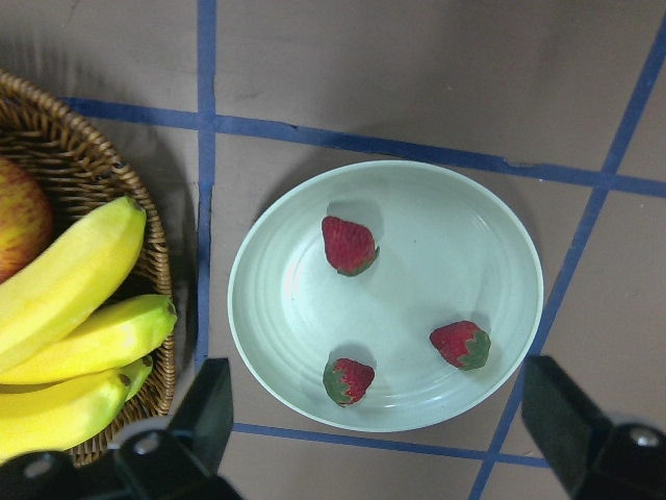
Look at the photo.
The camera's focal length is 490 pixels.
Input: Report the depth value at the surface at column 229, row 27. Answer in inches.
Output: 10.0
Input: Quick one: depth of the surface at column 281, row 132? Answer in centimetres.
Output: 27.9
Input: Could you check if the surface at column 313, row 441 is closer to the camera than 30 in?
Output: Yes.
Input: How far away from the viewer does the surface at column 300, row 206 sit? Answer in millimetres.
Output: 277
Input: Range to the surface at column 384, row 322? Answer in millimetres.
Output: 331
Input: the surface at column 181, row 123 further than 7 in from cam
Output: Yes.
